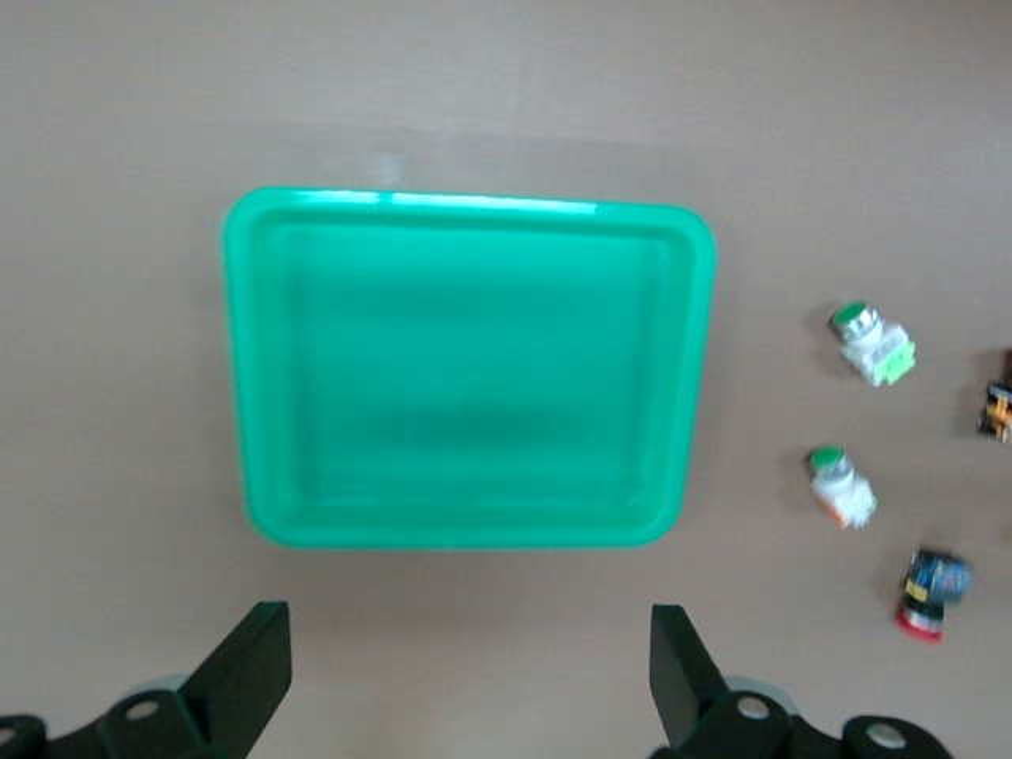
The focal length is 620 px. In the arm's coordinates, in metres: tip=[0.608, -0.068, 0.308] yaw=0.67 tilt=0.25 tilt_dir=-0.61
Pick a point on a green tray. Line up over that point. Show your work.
Green tray: at (468, 367)
Where the gripper would land: (465, 336)
Error right in the picture ≈ 0.003 m
Error up in the picture ≈ -0.024 m
Picture right, in the arm's axes = (cos(yaw), sin(yaw)) = (cos(0.67), sin(0.67)) = (0.784, 0.621)
Picture up, in the arm's axes = (-sin(yaw), cos(yaw)) = (-0.621, 0.784)
Move = error right × picture right + error up × picture up = 0.003 × (0.784, 0.621) + (-0.024) × (-0.621, 0.784) = (0.017, -0.017) m
Goal = tip + move = (0.608, -0.068) + (0.017, -0.017) = (0.625, -0.085) m
Distance to move = √(0.017² + (-0.017)²) = 0.024 m
Already lined up (within 0.02 m)? 0.024 ≥ 0.02, so no
